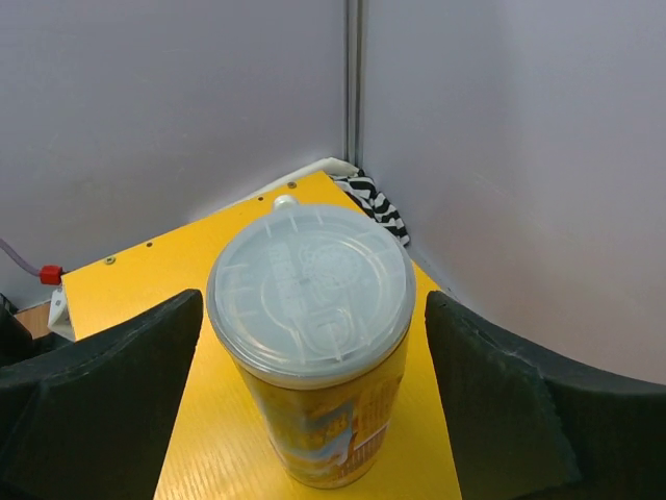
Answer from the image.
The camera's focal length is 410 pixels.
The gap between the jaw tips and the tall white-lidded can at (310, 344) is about 37 millimetres.
